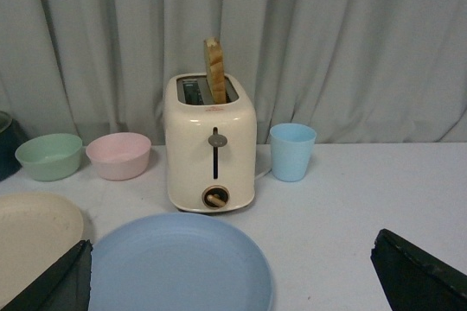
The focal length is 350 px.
**Question:** Is the cream toaster within a 0.18 meters straight-line reach from the fingertips of the gripper?
**Answer:** no

**Question:** Is the blue plate @ (182, 285) within 0.79 meters of the gripper's fingertips, taking the shortest straight path?
**Answer:** yes

